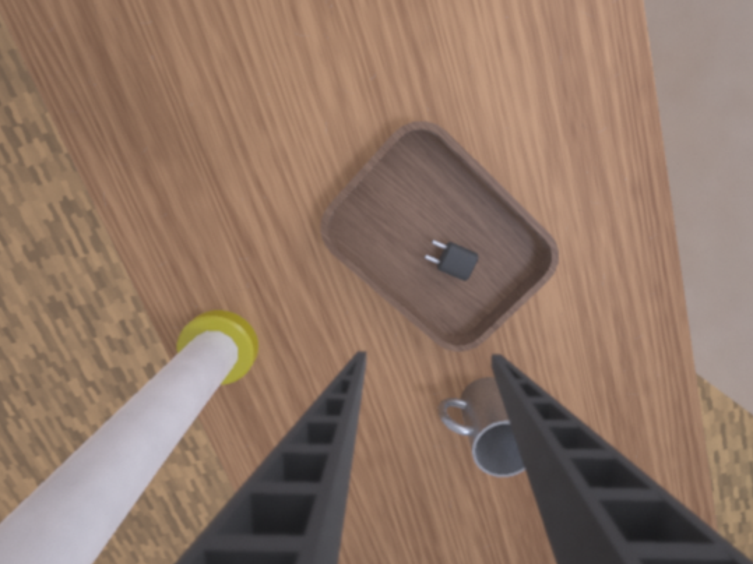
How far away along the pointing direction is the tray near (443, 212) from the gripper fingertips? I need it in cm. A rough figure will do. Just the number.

31

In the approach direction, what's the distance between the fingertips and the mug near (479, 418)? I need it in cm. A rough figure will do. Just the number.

26

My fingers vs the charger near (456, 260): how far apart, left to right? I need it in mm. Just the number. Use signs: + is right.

+51

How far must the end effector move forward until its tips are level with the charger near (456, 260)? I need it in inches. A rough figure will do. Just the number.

11

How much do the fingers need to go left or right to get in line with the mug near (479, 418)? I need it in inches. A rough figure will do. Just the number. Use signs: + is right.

+3

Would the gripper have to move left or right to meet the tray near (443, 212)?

right

